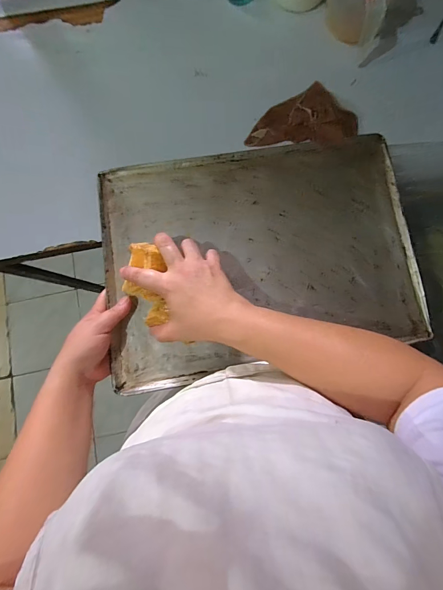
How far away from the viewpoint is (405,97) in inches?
29.25

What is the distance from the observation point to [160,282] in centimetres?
41.6

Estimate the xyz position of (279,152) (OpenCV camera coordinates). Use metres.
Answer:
(0.091, -0.226, 0.492)

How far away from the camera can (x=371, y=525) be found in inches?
7.64

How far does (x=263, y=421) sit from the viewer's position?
0.28m

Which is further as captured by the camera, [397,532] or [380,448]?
[380,448]

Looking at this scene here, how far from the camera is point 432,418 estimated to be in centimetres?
28.1

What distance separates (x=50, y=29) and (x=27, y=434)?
915mm

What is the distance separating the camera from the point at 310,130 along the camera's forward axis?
66.7 centimetres

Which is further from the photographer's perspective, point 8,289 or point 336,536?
point 8,289

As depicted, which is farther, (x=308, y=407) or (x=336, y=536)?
(x=308, y=407)

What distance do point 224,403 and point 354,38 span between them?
785 millimetres

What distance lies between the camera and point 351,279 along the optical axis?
48.0cm

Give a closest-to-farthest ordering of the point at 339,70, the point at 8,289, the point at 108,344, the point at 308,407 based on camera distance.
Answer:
the point at 308,407 → the point at 108,344 → the point at 339,70 → the point at 8,289

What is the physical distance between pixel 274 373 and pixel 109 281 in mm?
263

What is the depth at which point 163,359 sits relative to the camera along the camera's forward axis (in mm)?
477

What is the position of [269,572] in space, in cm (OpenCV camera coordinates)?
(2.6, 14.2, 18.5)

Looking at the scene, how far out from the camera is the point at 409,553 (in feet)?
0.59

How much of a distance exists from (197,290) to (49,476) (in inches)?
9.82

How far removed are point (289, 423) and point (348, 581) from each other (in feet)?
0.34

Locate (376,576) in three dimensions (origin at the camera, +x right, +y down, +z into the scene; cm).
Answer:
(7.9, 14.0, 17.5)

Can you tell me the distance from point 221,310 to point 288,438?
0.563ft

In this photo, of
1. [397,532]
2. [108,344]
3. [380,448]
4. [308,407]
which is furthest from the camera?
[108,344]
